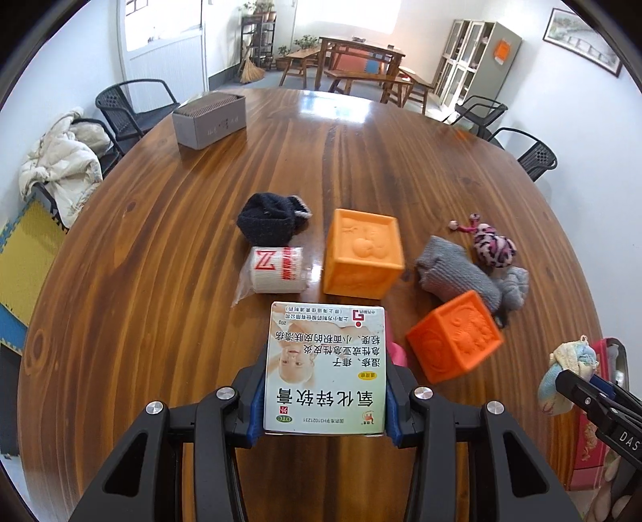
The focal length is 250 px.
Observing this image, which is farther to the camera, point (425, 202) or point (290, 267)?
point (425, 202)

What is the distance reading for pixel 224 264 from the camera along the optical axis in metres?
0.215

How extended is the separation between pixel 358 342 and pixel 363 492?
14.6cm

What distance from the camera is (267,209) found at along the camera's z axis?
0.196m

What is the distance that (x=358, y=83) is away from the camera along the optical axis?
8.711ft

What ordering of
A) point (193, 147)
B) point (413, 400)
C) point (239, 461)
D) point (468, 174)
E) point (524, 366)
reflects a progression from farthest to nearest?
point (468, 174), point (193, 147), point (524, 366), point (239, 461), point (413, 400)

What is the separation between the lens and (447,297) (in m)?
0.203

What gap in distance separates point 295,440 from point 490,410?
0.461 feet

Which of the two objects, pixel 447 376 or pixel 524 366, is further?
pixel 524 366

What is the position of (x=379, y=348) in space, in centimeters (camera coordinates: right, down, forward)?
(2.0, 2.5, 8.8)

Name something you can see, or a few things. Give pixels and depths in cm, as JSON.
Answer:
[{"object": "white printed carton", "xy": [326, 368], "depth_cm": 8.3}]

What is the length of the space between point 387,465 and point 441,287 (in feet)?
0.510

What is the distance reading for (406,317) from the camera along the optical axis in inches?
8.48

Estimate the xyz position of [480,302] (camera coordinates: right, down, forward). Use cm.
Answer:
(12.6, 1.6, 17.1)

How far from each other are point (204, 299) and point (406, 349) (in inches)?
7.07

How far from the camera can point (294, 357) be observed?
8.4 centimetres

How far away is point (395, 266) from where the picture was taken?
176mm

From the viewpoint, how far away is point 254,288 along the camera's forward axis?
182mm
